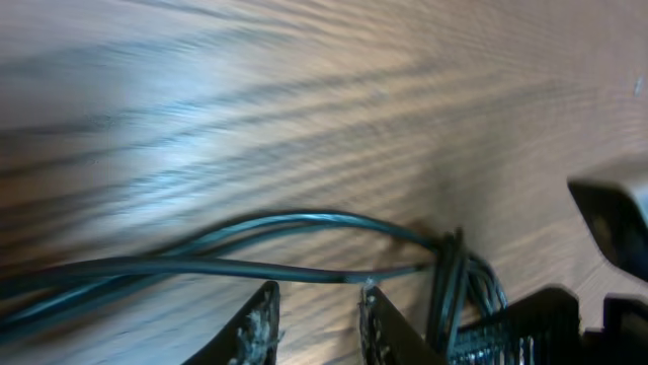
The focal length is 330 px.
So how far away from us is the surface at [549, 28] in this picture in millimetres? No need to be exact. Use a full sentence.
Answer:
From the lens, the surface at [549, 28] is about 249 mm away.
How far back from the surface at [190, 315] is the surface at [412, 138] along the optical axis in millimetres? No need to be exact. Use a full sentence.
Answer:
Relative to the surface at [190, 315], the surface at [412, 138] is further back by 58 mm.
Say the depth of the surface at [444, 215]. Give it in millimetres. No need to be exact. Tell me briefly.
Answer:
The surface at [444, 215] is at a depth of 186 mm.
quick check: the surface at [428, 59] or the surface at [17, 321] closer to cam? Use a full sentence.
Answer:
Looking at the surface at [428, 59] and the surface at [17, 321], what sits nearer the lens is the surface at [17, 321].
